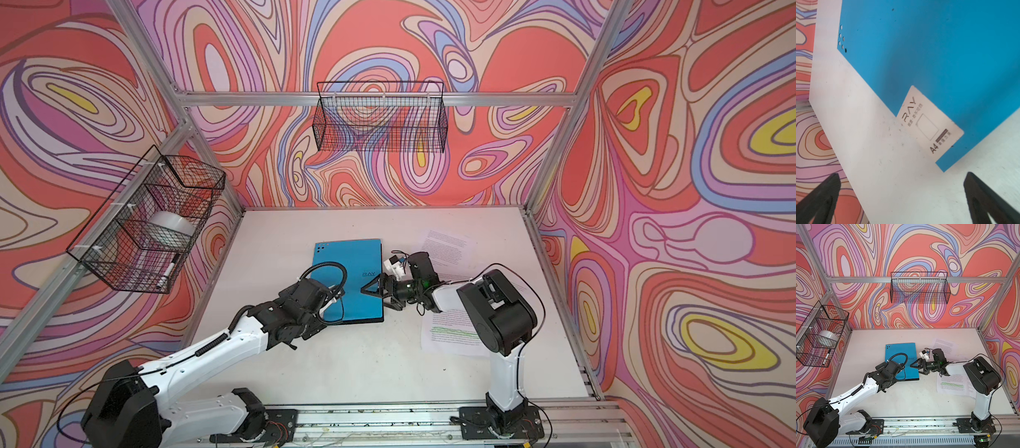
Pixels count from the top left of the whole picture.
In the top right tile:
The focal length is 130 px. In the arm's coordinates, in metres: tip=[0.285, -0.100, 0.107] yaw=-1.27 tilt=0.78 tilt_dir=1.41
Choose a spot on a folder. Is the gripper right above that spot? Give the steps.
Folder: at (952, 58)
Where the gripper would land: (940, 147)
Error right in the picture ≈ 0.010 m
Error up in the picture ≈ 0.093 m
Picture right, in the arm's axes = (cos(yaw), sin(yaw)) = (cos(-1.27), sin(-1.27)) = (0.296, -0.955)
Picture up, in the arm's axes = (-sin(yaw), cos(yaw)) = (0.955, 0.296)
Move = error right × picture right + error up × picture up = 0.010 × (0.296, -0.955) + 0.093 × (0.955, 0.296) = (0.092, 0.018) m
Goal = tip + move = (0.285, -0.100) + (0.092, 0.018) = (0.377, -0.082) m
Distance to move = √(0.092² + 0.018²) = 0.094 m
Lined up (within 0.02 m)? 0.094 ≥ 0.02, so no
